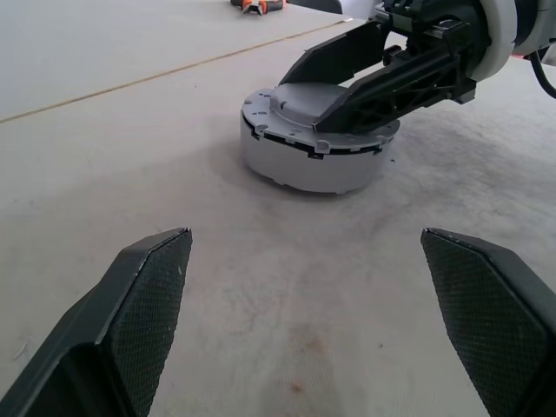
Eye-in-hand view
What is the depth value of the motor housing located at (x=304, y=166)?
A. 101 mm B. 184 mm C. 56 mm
B. 184 mm

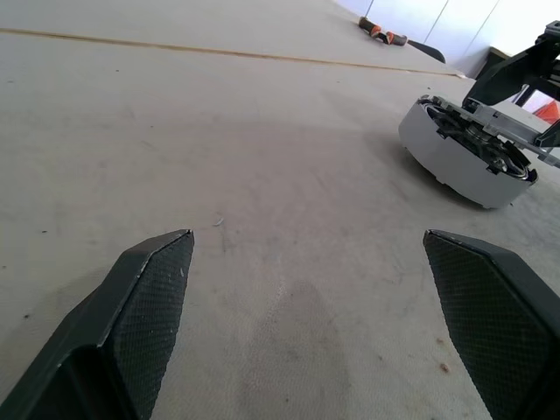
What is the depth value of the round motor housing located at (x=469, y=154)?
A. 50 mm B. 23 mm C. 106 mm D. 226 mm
D. 226 mm

